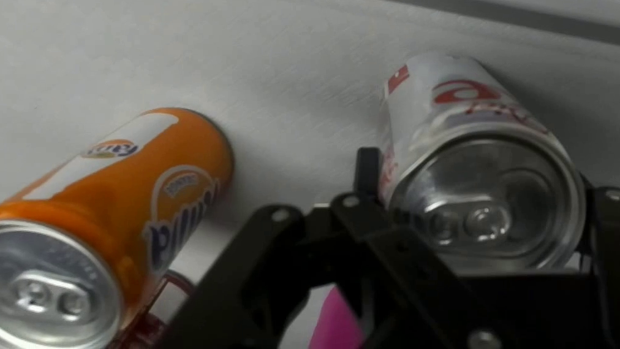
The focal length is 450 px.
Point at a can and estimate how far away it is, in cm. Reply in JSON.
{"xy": [82, 239], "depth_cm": 13.4}
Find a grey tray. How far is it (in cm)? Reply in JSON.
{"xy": [152, 7], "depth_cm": 20.9}
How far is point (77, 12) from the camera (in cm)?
21.1
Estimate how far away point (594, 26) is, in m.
0.199
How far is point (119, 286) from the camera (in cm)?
13.9
